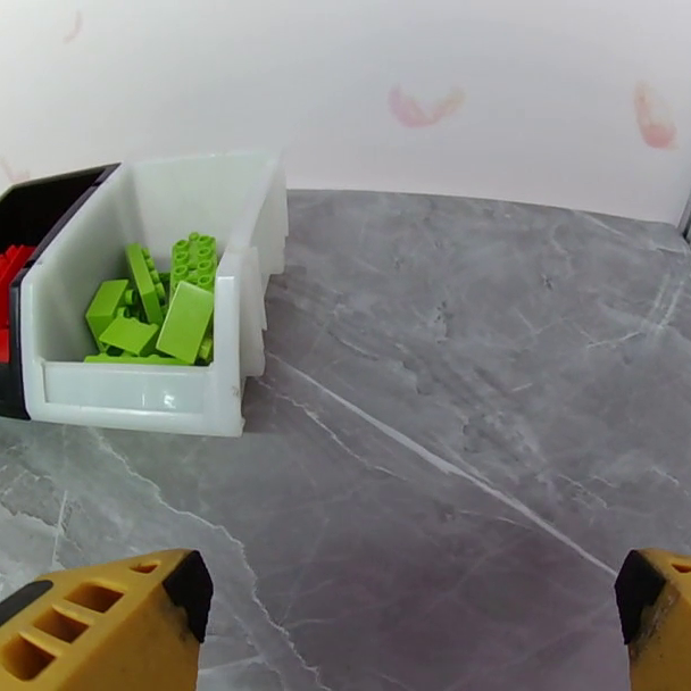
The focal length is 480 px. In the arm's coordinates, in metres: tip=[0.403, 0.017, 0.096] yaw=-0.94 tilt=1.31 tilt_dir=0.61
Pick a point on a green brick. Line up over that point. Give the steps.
Green brick: pixel (188, 322)
Where the gripper would land: (396, 655)
Error right in the picture ≈ -0.095 m
Error up in the picture ≈ 0.113 m
Picture right, in the arm's axes = (cos(yaw), sin(yaw)) = (cos(-0.94), sin(-0.94)) = (0.590, -0.808)
Picture up, in the arm's axes = (-sin(yaw), cos(yaw)) = (0.808, 0.590)
Move = error right × picture right + error up × picture up = -0.095 × (0.590, -0.808) + 0.113 × (0.808, 0.590) = (0.035, 0.143) m
Goal = tip + move = (0.403, 0.017) + (0.035, 0.143) = (0.438, 0.160) m
Distance to move = √(0.035² + 0.143²) = 0.147 m
Lined up already (within 0.02 m)? 0.147 ≥ 0.02, so no
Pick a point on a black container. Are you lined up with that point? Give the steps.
Black container: pixel (33, 209)
Where the gripper would land: (396, 655)
Error right in the picture ≈ -0.291 m
Error up in the picture ≈ 0.232 m
Picture right, in the arm's axes = (cos(yaw), sin(yaw)) = (cos(-0.94), sin(-0.94)) = (0.590, -0.808)
Picture up, in the arm's axes = (-sin(yaw), cos(yaw)) = (0.808, 0.590)
Move = error right × picture right + error up × picture up = -0.291 × (0.590, -0.808) + 0.232 × (0.808, 0.590) = (0.016, 0.372) m
Goal = tip + move = (0.403, 0.017) + (0.016, 0.372) = (0.419, 0.389) m
Distance to move = √(0.016² + 0.372²) = 0.372 m
Lined up (within 0.02 m)? 0.372 ≥ 0.02, so no
